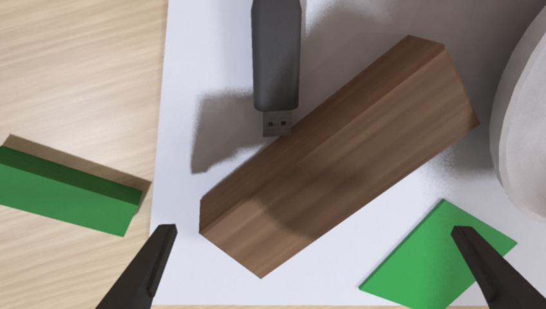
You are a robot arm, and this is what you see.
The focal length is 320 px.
side shift to align with point (380,192): right by 2.9 centimetres
fingertips to the USB stick: 6.2 centimetres
the block at (65,193) approach depth from the gripper tips: 0.8 centimetres
measured fingertip distance to the block at (340,156): 2.9 centimetres
